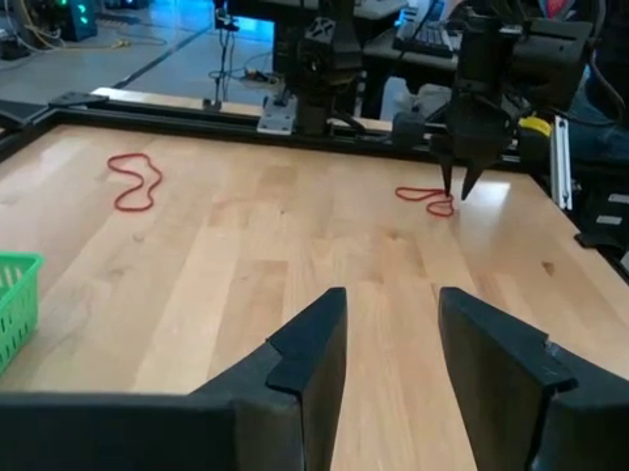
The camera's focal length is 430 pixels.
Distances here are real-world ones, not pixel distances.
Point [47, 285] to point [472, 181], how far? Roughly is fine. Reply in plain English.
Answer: I get 46 centimetres.
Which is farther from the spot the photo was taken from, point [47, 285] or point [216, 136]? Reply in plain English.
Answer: It's point [216, 136].
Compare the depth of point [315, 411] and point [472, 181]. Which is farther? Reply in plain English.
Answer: Point [472, 181] is the more distant one.
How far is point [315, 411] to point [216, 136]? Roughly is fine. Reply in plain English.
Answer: 63 centimetres
